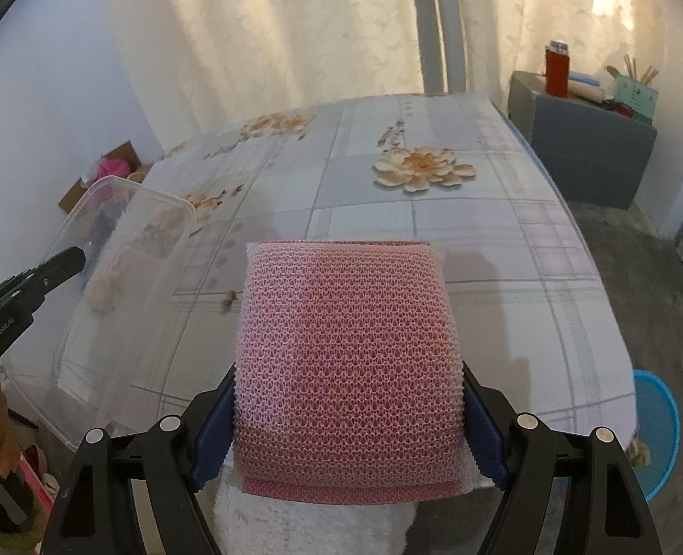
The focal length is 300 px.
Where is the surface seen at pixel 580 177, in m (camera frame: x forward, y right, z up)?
(0.689, 0.774, 0.339)

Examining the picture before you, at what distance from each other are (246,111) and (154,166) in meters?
0.631

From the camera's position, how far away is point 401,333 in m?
0.089

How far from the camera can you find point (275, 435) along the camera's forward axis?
0.078 meters

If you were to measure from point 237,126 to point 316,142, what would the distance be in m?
0.259

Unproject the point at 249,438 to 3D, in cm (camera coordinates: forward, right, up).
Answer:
(7.9, -2.9, -4.9)

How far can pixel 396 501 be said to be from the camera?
0.077m

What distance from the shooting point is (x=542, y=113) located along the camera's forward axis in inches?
23.57

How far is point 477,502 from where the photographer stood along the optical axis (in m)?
0.103

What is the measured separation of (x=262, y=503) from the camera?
0.129 m

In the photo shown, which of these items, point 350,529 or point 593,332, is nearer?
point 350,529

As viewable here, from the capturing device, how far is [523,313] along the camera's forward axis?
159 mm

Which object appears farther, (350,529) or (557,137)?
(557,137)

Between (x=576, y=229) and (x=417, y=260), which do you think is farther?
(x=576, y=229)

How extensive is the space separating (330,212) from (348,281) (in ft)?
0.568

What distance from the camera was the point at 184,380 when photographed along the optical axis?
18.2 cm

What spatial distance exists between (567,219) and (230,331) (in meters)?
0.291
